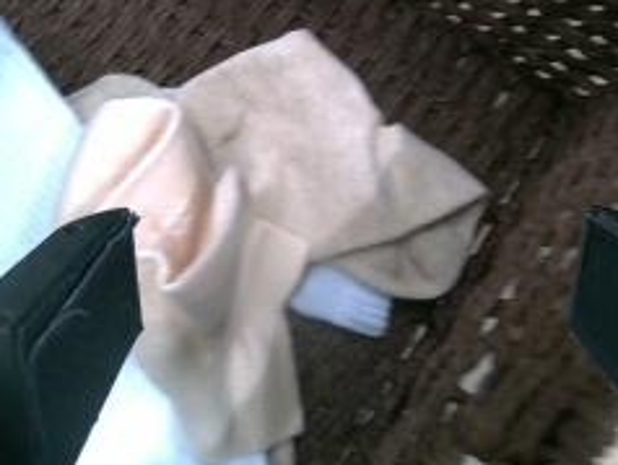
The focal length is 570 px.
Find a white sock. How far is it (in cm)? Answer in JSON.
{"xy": [333, 300], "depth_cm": 20.6}
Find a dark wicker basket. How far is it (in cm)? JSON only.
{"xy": [575, 27], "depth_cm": 20.0}
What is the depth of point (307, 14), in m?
0.244
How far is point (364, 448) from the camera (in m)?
0.197
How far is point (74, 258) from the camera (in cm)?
7.8
